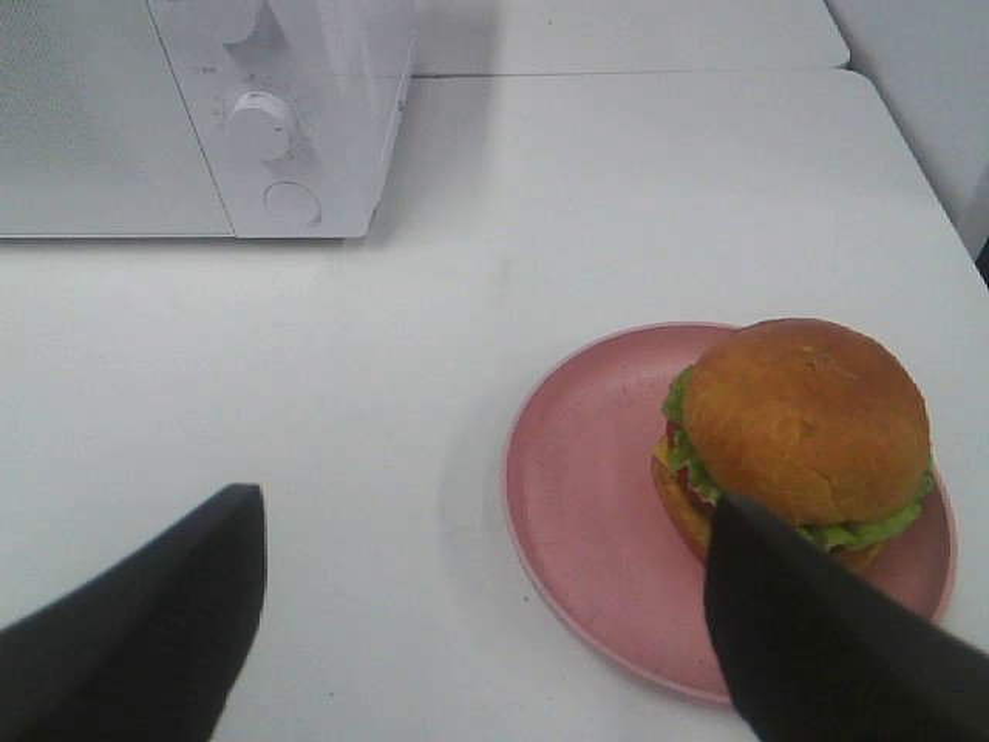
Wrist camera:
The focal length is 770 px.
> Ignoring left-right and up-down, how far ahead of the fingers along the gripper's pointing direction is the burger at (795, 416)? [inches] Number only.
7.6
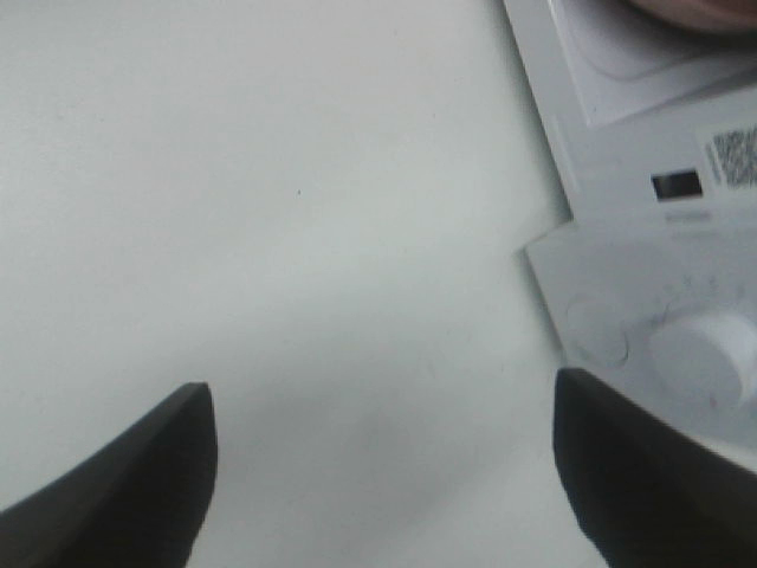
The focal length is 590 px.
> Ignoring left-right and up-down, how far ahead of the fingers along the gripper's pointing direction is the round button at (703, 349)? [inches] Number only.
3.2
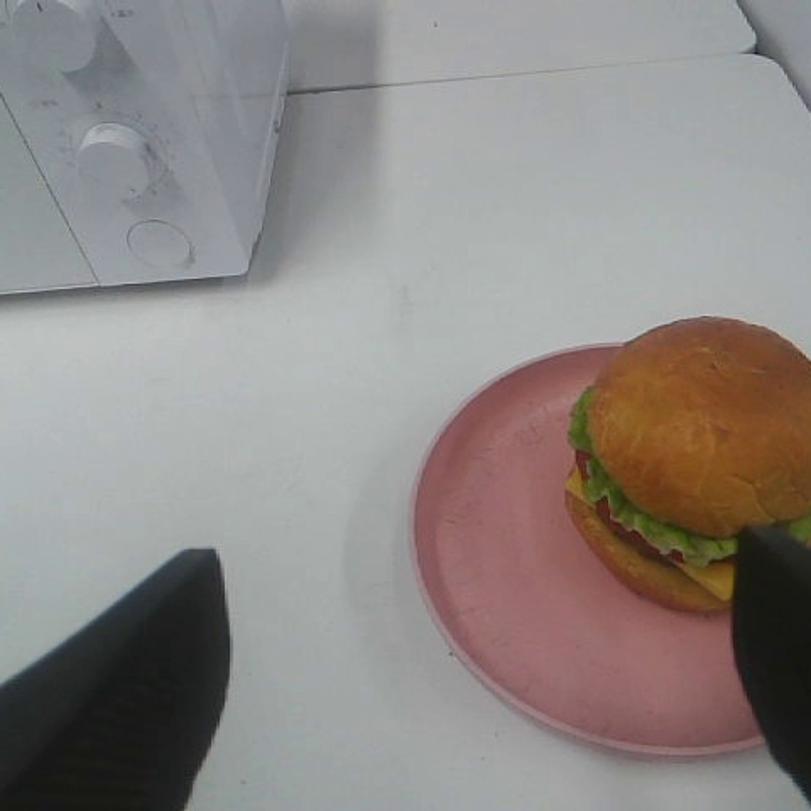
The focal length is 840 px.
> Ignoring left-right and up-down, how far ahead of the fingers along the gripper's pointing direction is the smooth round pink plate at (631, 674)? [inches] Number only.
7.5
